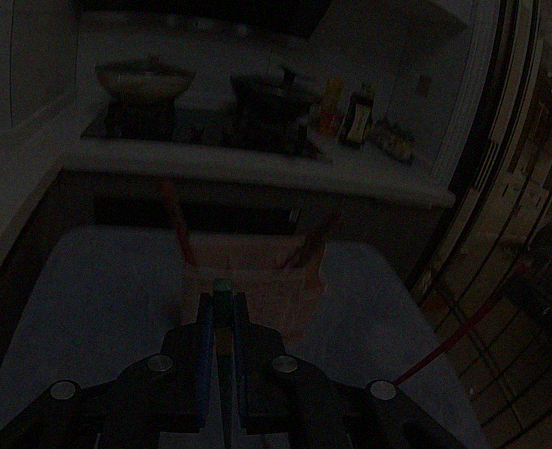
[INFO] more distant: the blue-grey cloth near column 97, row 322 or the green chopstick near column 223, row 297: the blue-grey cloth
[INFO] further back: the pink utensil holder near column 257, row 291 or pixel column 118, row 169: pixel column 118, row 169
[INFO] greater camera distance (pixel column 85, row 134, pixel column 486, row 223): pixel column 486, row 223
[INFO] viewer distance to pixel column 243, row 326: 10.0 centimeters
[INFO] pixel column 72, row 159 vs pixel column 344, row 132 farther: pixel column 344, row 132
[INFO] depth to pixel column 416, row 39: 121.5 centimeters
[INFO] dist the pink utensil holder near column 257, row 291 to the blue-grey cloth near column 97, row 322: 23.5 centimeters
